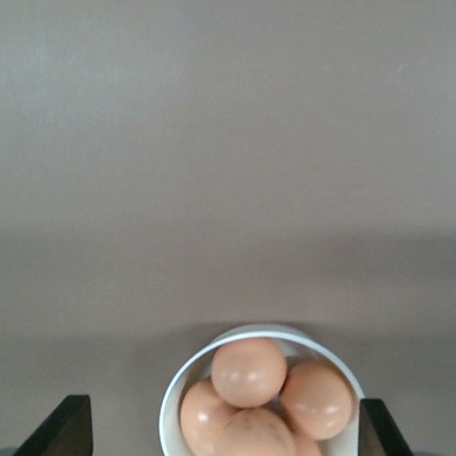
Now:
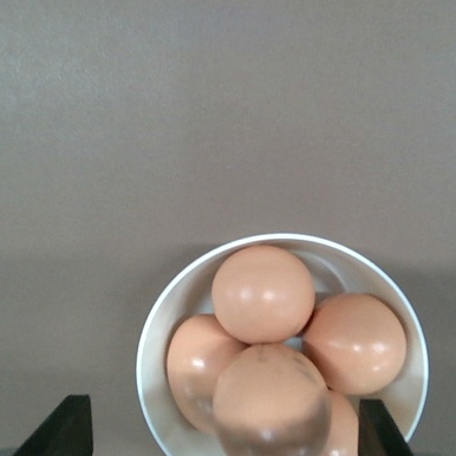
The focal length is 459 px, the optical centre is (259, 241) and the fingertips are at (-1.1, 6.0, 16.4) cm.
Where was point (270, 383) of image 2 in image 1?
[252, 444]
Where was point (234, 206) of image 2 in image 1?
[227, 294]
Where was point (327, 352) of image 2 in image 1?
[295, 412]
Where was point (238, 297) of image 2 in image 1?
[230, 377]
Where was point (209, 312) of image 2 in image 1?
[210, 378]
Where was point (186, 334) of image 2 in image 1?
[194, 396]
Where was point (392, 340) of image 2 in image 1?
[341, 404]
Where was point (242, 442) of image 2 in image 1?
out of view
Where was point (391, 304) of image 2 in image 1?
[343, 375]
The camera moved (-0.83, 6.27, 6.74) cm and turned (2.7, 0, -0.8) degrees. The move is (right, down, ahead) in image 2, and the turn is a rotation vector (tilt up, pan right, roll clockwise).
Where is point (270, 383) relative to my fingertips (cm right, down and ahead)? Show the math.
Match in image 1: (252, 444)
Lens distortion: small
Without the rotation = (252, 444) rotated by (-2.7, 0, 0.8) degrees = (249, 470)
Shift in y = 470 - 383 = 87 px
Pixels from centre = 470 - 241 = 229 px
Depth = (focal length * move down - pixels from centre * move ahead) / shift = (459 * 6.27 - 229 * 6.74) / 87 = (2877.93 - 1543.46) / 87 = 1334.47 / 87 = 15.3 cm
Right of the camera = (x - centre x) * depth / focal length = (270 - 259) * 15.3 / 459 = 0.4 cm
Down from the camera = (y - centre y) * depth / focal length = (383 - 241) * 15.3 / 459 = 4.7 cm
Offset = (right, down, depth) - fingertips = (0.4, 4.7, 15.3) - (-1.1, 6.0, 16.4) = (1.5, -1.3, -1.1) cm
Between the fingers? maybe
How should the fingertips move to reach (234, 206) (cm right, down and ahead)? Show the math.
Match in image 1: (227, 294)
Lens distortion: small
Without the rotation = (227, 294) rotated by (-2.7, 0, 0.8) degrees = (226, 316)
Shift in y = 316 - 206 = 110 px
Pixels from centre = 316 - 241 = 75 px
Depth = (focal length * move down - pixels from centre * move ahead) / shift = (459 * 6.27 - 75 * 6.74) / 110 = (2877.93 - 505.5) / 110 = 2372.43 / 110 = 21.6 cm
Right of the camera = (x - centre x) * depth / focal length = (234 - 259) * 21.6 / 459 = -1.2 cm
Down from the camera = (y - centre y) * depth / focal length = (206 - 241) * 21.6 / 459 = -1.6 cm
Offset = (right, down, depth) - fingertips = (-1.2, -1.6, 21.6) - (-1.1, 6.0, 16.4) = (-0.1, -7.6, 5.2) cm
Between the fingers? no
